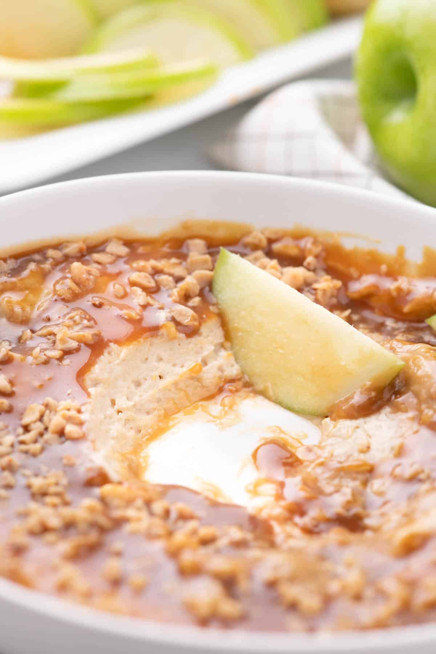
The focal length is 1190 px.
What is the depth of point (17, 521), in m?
0.300
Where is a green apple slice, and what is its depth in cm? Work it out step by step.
Pixel: (294, 340)
Edges: (213, 282), (383, 386)
Size in the image = √((383 − 213)² + (386 − 282)²) = 199 px
Real size ≈ 5.8 cm
Depth = focal length × real size ÷ size in the image = 1190 × 5.8 ÷ 199 = 34.7 cm
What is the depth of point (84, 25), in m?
0.536
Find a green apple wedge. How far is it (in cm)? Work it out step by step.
Pixel: (131, 83)
Edges: (32, 96), (218, 70)
Size in the image = √((218 − 32)² + (96 − 70)²) = 188 px
Real size ≈ 7.4 cm
Depth = focal length × real size ÷ size in the image = 1190 × 7.4 ÷ 188 = 46.8 cm
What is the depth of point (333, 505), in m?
0.314
